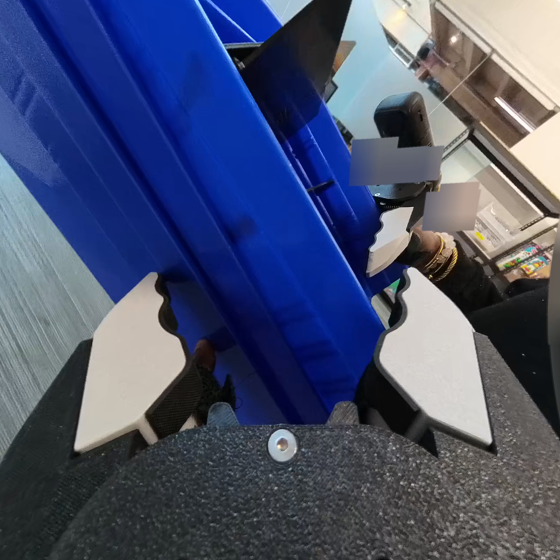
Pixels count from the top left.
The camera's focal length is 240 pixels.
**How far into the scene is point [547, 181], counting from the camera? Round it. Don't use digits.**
ninety-eight inches

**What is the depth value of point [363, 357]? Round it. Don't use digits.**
four inches

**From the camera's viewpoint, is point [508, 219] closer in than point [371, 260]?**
no

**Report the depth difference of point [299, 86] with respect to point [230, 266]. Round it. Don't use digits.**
two inches

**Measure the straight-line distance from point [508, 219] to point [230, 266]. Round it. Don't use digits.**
one hundred fifty-one inches

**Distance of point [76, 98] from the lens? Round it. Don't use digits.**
four inches

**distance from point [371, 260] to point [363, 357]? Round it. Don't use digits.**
five inches

